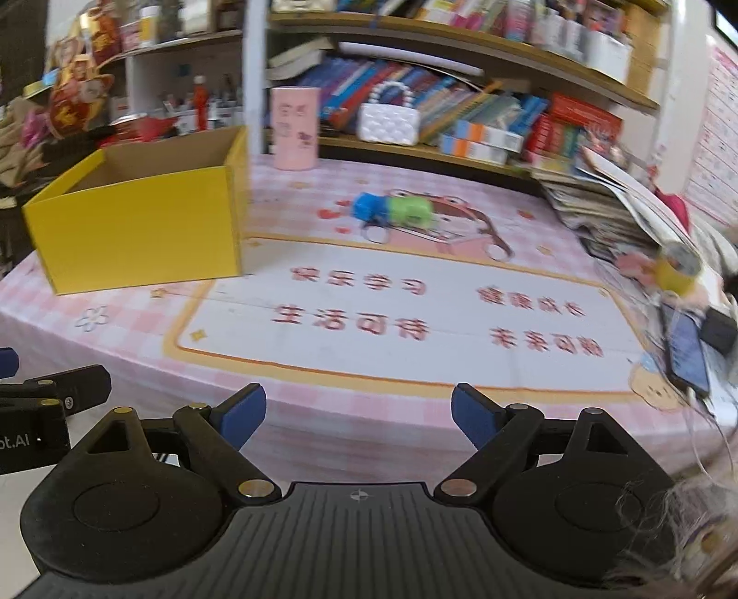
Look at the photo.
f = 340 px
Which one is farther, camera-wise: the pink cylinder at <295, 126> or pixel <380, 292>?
The pink cylinder at <295, 126> sits farther back.
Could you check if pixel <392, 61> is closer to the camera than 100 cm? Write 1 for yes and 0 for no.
1
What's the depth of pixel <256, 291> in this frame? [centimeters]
Looks like 32.0 cm.
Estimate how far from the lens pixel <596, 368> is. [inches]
Approximately 10.8 in.
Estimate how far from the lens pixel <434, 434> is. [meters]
Roughly 0.224 m from the viewpoint.
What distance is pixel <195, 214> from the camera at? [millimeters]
Pixel <195, 214> sits about 279 mm away.
